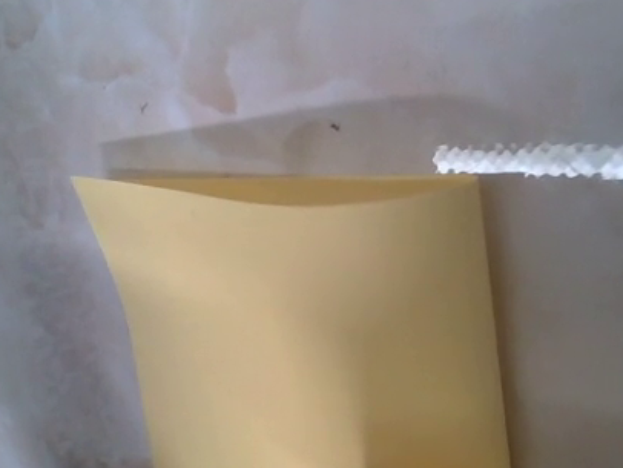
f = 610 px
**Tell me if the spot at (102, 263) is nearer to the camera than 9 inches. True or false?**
true

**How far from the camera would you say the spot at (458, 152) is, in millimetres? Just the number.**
69

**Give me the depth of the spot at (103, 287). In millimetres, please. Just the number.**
138

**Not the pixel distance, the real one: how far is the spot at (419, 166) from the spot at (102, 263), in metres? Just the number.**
0.09

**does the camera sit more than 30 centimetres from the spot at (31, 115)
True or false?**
false

